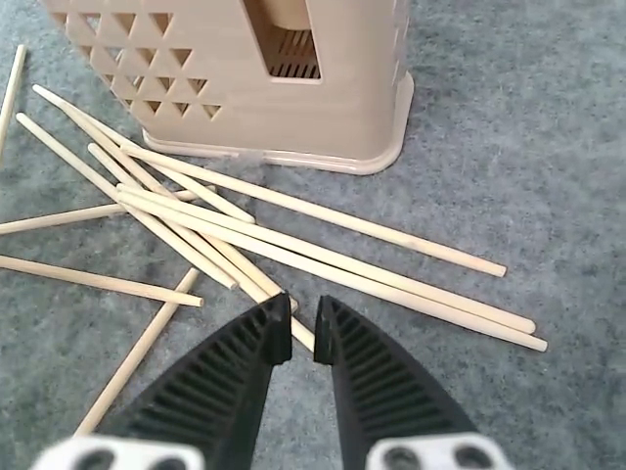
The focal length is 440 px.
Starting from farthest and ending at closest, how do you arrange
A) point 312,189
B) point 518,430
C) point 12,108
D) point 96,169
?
point 12,108
point 96,169
point 312,189
point 518,430

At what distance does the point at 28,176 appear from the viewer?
24.5 cm

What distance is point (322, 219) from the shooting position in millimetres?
198

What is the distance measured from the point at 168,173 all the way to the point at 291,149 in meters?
0.065

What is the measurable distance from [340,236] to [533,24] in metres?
0.160

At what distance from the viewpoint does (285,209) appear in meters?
0.205

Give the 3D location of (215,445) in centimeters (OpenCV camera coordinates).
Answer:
(-1.9, 3.6, 7.7)

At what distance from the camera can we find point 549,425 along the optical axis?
5.87 inches

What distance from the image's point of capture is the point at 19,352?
19.4cm

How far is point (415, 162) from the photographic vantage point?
0.676 ft

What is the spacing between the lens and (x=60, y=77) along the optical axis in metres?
0.281

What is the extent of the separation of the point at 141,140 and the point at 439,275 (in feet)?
0.570

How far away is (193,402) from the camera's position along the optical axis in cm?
8.6

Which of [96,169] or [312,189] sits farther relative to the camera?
[96,169]

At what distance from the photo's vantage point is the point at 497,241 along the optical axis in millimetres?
182

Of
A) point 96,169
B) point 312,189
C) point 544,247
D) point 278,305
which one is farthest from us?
point 96,169

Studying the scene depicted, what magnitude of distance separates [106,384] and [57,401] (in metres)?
0.021

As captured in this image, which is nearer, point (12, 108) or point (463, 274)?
point (463, 274)

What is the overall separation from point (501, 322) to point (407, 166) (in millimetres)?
81

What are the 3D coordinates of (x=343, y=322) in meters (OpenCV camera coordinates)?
(0.006, 0.023, 0.117)

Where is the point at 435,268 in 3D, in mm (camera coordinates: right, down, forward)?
(46, 13, 181)

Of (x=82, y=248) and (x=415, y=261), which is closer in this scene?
(x=415, y=261)

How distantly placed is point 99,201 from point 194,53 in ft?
0.331
